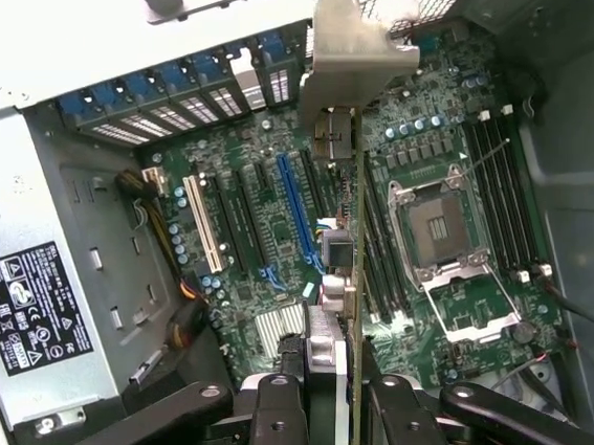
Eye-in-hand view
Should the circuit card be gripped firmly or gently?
Gently
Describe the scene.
A gripper holds a thin circuit card with a metal bracket, seen edge-on, above the inside of an open computer case. Below it is a green motherboard with expansion slots, memory slots and a square processor socket. A metal box with a black printed label sits on the left.
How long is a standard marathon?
A standard marathon is about 42.2 kilometres long.
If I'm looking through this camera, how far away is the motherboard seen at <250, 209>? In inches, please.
14.1 inches.
